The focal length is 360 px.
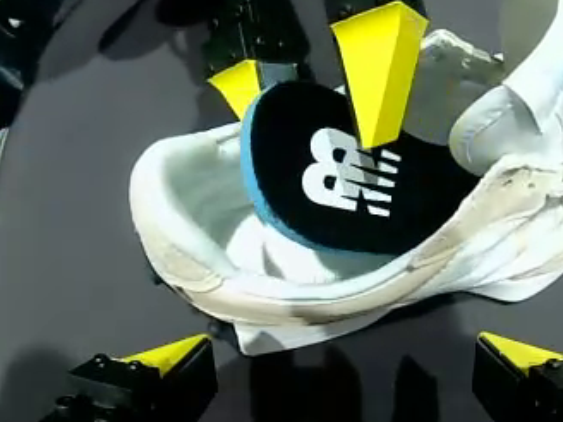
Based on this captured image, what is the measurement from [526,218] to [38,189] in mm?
335

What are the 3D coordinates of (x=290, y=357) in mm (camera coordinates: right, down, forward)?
(3, 79, 186)

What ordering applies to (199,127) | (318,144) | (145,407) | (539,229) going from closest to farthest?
(145,407) < (318,144) < (539,229) < (199,127)

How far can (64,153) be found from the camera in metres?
0.271

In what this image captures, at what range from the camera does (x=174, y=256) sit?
102 mm

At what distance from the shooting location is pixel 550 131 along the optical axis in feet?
0.286

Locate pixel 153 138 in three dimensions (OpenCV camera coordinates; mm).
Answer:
(-98, -54, 259)

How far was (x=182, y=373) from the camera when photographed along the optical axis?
90mm

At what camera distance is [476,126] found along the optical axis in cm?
8.4

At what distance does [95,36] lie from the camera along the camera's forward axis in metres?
0.335

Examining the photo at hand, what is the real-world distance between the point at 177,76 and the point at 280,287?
234 millimetres

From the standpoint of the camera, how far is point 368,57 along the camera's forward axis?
0.090m

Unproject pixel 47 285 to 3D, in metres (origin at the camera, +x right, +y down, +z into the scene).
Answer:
(-0.176, 0.053, 0.225)

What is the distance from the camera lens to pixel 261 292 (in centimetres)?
11.3

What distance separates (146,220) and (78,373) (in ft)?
0.150

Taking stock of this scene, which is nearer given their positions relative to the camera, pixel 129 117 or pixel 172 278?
pixel 172 278

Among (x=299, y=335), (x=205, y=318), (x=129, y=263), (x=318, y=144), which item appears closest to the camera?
(x=318, y=144)

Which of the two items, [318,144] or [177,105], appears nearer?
[318,144]

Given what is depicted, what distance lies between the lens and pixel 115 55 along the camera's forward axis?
1.020 ft

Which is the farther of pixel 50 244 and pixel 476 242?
pixel 50 244

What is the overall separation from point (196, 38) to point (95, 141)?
127 millimetres

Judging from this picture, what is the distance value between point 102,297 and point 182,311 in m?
0.061

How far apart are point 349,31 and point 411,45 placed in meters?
0.018
